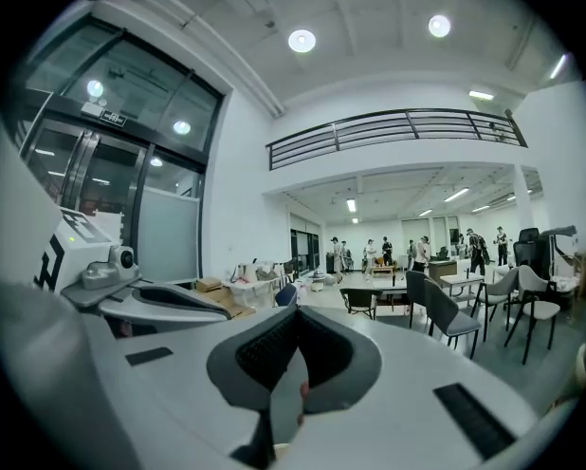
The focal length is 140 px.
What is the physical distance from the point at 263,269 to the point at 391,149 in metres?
2.904

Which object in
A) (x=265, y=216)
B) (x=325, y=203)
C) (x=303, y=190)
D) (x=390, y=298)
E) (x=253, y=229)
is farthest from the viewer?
(x=325, y=203)

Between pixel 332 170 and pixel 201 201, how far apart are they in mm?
2331

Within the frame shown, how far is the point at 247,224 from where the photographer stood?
2671 millimetres

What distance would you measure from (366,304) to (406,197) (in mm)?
3923

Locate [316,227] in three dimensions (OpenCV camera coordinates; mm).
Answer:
(1093, -356, 6629)

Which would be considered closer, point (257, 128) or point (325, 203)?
point (257, 128)

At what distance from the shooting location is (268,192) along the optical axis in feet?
10.055

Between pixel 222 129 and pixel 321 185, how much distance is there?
96.61 inches

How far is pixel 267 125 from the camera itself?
3.326m

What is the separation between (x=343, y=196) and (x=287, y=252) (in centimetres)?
233.4

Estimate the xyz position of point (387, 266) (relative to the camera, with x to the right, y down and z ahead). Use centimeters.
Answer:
(409.4, 137.1, 543.6)

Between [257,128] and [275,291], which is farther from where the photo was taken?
[257,128]

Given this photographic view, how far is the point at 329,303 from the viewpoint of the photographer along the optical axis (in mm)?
3240

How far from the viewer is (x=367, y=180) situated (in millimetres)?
2910

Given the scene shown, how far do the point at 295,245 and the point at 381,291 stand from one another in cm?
367.9

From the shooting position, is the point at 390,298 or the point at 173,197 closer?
the point at 173,197

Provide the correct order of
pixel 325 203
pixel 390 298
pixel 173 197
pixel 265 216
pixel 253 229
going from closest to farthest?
1. pixel 173 197
2. pixel 390 298
3. pixel 253 229
4. pixel 265 216
5. pixel 325 203

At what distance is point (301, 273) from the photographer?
5363 millimetres

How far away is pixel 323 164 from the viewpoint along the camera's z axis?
8.088ft

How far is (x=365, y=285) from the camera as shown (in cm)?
449.1

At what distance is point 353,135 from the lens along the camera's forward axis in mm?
2420

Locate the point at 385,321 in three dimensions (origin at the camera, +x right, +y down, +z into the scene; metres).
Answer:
(1.393, 1.317, 1.734)
